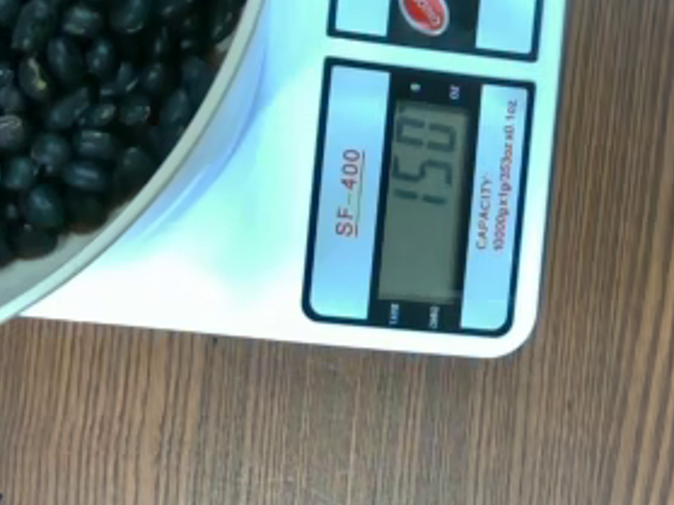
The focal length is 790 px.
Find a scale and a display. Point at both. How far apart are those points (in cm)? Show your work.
Scale: at (356, 238), depth ≈ 20.2 cm
Display: at (421, 233), depth ≈ 20.4 cm
Gap in the image plane ≈ 1.7 cm
Depth gap = 20.4 - 20.2 = 0.2 cm
Total distance = sqrt(gap in the image plane^2 + depth gap^2) = sqrt(1.7^2 + 0.2^2) = 1.7 cm
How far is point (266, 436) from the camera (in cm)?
22.3
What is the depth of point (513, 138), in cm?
20.5
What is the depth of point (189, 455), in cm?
22.3
